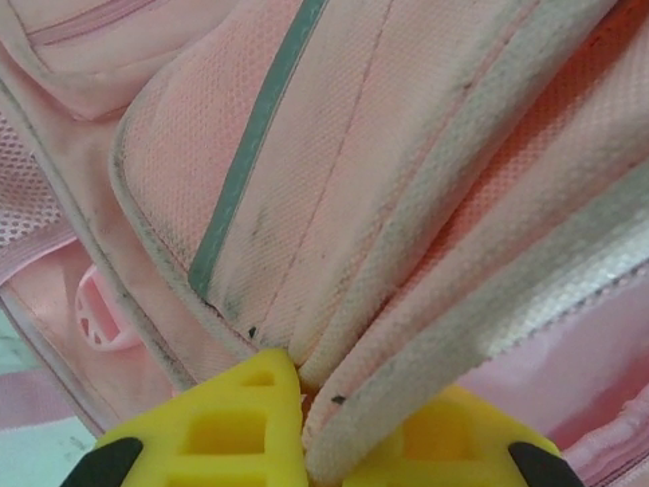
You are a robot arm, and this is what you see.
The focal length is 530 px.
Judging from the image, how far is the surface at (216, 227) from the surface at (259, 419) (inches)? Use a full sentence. distance from the surface at (216, 227) to the surface at (259, 419) is roughly 1.9in
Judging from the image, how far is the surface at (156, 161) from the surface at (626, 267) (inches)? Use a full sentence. distance from the surface at (156, 161) to the surface at (626, 267) is roughly 4.4in
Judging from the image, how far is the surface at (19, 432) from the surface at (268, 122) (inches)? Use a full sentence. distance from the surface at (19, 432) to the surface at (268, 122) is roughly 7.4in
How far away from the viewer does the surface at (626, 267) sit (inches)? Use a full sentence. Seen from the camera, the surface at (626, 267) lies at a depth of 1.8in.
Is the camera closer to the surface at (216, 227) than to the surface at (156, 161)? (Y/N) Y
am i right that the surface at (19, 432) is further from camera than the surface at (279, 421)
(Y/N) Y
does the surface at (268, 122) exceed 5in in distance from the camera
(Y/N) N
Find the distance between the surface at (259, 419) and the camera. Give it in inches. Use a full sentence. Measured from the camera, the surface at (259, 419) is 2.8in away.
